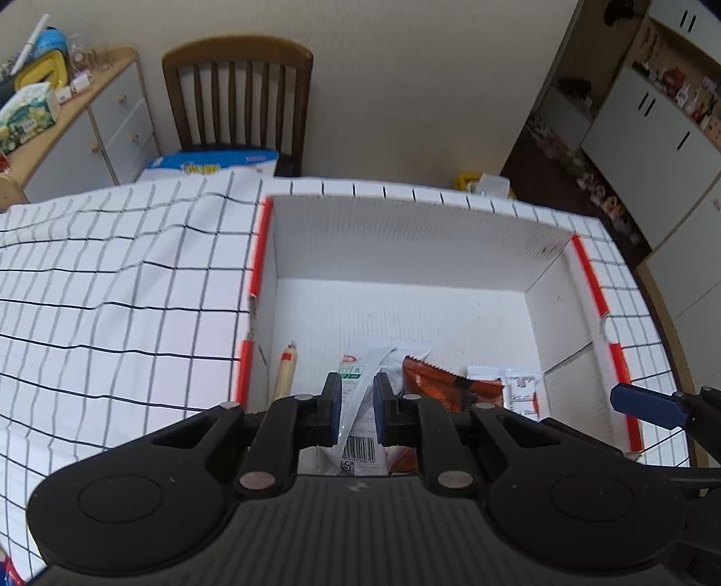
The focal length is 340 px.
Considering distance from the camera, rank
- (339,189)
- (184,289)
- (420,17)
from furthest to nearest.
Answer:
(420,17) → (339,189) → (184,289)

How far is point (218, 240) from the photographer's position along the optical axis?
0.341 m

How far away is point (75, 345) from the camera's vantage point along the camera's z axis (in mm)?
252

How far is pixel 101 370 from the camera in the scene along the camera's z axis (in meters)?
0.247

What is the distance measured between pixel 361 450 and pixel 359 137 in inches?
41.42

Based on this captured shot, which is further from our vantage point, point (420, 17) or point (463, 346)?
point (420, 17)

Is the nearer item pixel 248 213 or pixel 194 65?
pixel 248 213

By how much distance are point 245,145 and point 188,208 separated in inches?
28.71

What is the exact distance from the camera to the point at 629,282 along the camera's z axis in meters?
0.411

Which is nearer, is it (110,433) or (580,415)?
(110,433)

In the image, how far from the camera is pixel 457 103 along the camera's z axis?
0.948 metres

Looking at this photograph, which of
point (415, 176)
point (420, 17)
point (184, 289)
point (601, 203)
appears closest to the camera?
point (184, 289)

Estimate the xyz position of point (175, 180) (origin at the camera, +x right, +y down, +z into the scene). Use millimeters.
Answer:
(-235, -156, 372)

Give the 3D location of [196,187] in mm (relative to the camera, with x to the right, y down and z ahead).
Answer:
(-196, -138, 363)

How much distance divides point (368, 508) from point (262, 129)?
3.462 feet

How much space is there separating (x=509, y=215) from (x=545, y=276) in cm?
10.3

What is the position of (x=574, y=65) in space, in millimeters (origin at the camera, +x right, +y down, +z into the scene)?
(1794, -1932, 1813)

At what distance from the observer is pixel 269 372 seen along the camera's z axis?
0.277m

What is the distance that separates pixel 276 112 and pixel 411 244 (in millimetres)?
792

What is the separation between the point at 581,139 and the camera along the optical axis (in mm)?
1903

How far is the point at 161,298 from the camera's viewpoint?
0.974 ft

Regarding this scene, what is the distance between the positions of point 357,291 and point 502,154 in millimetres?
1142

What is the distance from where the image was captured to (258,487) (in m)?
0.057
